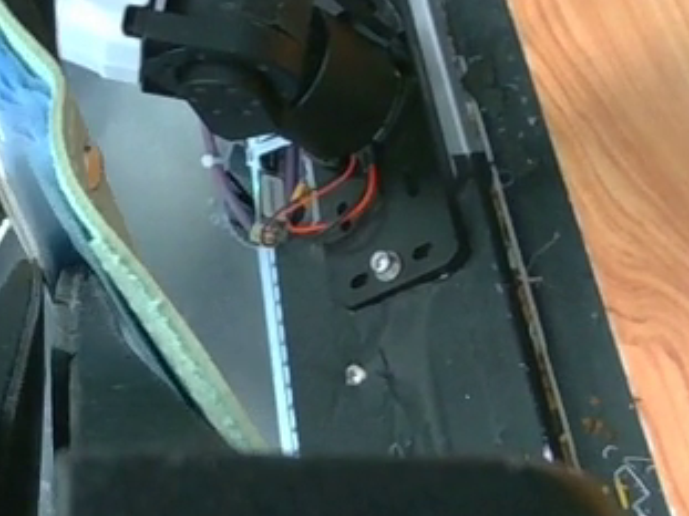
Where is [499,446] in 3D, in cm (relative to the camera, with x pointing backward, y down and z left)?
(-40.7, 7.2, -5.6)

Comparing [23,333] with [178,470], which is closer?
[178,470]

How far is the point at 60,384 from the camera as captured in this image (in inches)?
3.69

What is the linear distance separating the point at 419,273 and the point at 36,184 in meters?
0.321

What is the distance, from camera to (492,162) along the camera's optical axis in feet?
1.522

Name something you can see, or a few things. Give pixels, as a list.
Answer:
- green cover (142,286)

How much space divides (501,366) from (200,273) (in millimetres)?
194

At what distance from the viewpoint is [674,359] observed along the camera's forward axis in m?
0.372

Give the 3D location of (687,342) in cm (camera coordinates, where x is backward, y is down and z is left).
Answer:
(-37.0, 2.7, -11.3)

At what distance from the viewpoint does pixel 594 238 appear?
401 millimetres

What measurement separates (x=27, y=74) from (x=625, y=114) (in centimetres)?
32.1

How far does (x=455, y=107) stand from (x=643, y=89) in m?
0.086

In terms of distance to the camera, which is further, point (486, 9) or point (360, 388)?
point (486, 9)

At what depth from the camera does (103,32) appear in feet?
1.229

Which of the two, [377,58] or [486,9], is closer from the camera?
[377,58]

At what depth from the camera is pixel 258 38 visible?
1.224 ft

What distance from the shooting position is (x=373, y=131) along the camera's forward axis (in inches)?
18.21

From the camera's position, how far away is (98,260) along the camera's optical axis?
0.126 metres
